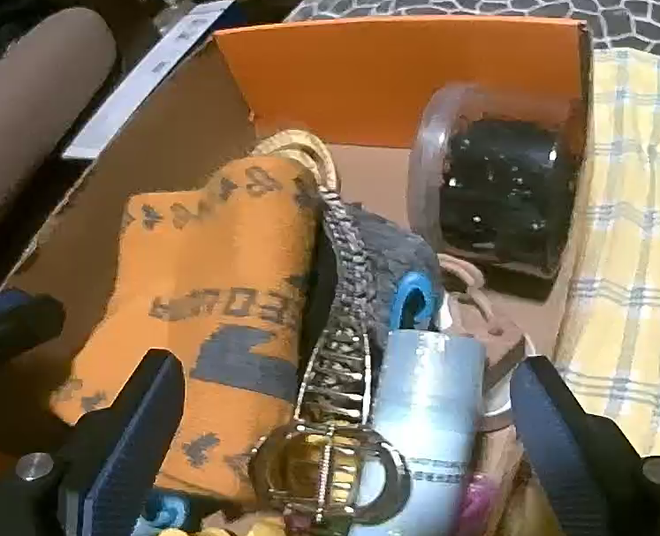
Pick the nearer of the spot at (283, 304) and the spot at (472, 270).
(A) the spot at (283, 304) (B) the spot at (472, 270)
(A)

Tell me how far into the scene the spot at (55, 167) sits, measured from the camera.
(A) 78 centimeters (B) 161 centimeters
(A)

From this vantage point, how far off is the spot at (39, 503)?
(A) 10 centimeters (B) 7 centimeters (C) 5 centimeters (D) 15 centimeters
(B)

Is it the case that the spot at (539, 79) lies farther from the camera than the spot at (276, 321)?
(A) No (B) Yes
(B)

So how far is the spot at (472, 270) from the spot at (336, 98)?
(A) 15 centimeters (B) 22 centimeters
(A)

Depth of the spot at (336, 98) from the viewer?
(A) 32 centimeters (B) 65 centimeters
(A)

